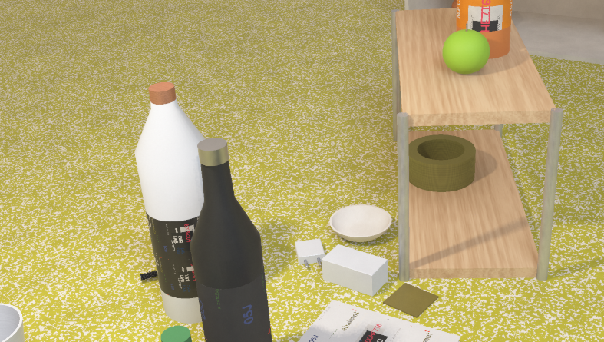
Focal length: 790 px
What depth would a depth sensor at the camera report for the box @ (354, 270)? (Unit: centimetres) 103.9
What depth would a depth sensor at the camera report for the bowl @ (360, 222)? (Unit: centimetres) 120.0
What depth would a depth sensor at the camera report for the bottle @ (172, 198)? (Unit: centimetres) 93.1
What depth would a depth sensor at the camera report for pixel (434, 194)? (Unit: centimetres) 123.8
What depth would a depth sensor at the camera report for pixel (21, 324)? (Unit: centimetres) 89.4
